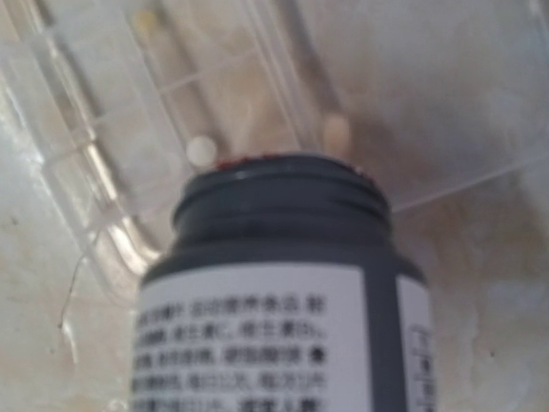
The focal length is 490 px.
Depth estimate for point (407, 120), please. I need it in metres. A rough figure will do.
around 0.14 m
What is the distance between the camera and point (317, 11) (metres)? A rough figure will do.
around 0.13 m
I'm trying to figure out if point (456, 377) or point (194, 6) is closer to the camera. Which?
point (194, 6)
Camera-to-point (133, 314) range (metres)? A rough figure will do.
around 0.15 m
